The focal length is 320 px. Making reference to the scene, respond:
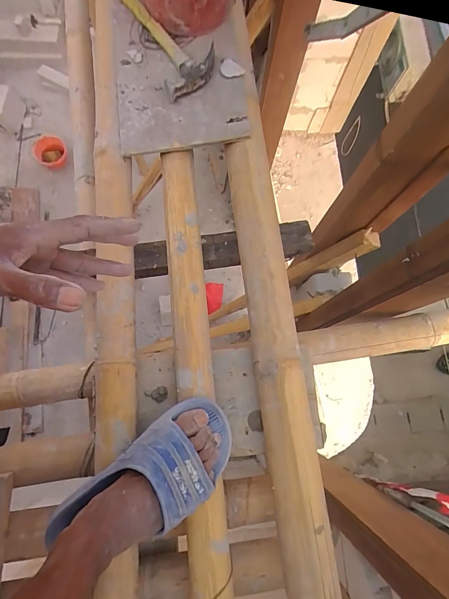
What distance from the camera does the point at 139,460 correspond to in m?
0.36

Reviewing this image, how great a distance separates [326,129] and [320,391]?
1784 millimetres

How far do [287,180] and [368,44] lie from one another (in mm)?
809

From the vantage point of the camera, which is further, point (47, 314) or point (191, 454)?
point (47, 314)

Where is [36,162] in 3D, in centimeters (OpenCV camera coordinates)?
(-141.0, -101.9, 242.0)

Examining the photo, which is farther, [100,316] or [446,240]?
[100,316]

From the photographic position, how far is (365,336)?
55.6 cm

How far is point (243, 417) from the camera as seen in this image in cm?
49.8

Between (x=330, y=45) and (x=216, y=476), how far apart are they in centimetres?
202.1

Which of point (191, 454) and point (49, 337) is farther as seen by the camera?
point (49, 337)

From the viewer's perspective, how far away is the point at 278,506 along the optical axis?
0.41m

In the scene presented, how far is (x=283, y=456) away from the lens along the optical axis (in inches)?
16.72

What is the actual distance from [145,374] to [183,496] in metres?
0.19

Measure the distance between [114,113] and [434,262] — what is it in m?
0.56

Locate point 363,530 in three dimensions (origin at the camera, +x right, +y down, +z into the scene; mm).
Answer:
(249, 414, 559)

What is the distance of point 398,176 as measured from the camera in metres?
0.53

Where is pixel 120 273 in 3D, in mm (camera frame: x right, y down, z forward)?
(-108, -26, 333)

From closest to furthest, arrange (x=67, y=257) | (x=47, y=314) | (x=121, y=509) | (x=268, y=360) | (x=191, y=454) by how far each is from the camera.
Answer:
1. (x=67, y=257)
2. (x=121, y=509)
3. (x=191, y=454)
4. (x=268, y=360)
5. (x=47, y=314)

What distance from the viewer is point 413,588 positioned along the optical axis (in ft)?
1.42

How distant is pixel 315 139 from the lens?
2324mm

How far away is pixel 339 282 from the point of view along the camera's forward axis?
2.659 ft

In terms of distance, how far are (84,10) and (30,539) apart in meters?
1.05

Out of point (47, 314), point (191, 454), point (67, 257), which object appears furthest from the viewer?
point (47, 314)
